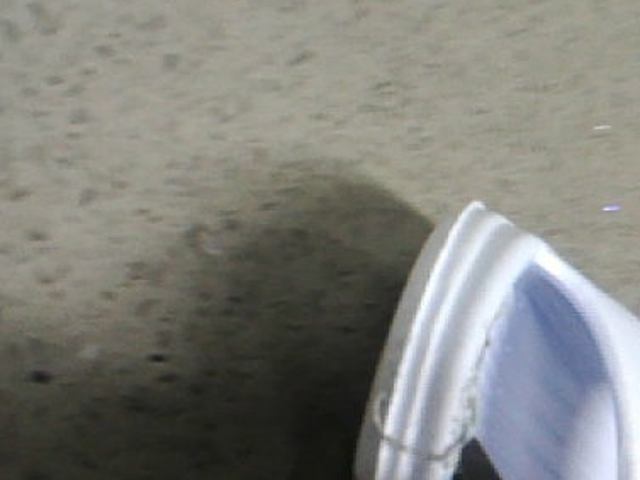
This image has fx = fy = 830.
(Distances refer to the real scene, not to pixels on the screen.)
Measured point to point, the spot at pixel (511,43) and the spot at pixel (382,424) are 16.3 cm apart.
In this image, the depth of the spot at pixel (243,56) is roughly 16.2 cm.
The spot at pixel (46,138) lies at roughly 13.3 cm from the camera.
Looking through the camera, the spot at pixel (581,95) is about 26.1 cm away.
The camera depth at the spot at pixel (360,39) is 18.6 cm.
Between the spot at pixel (46,138) and the spot at pixel (243,56), the distance is 4.4 cm.
Along the camera's viewing axis, the spot at pixel (382,424) is 9.5 cm out.
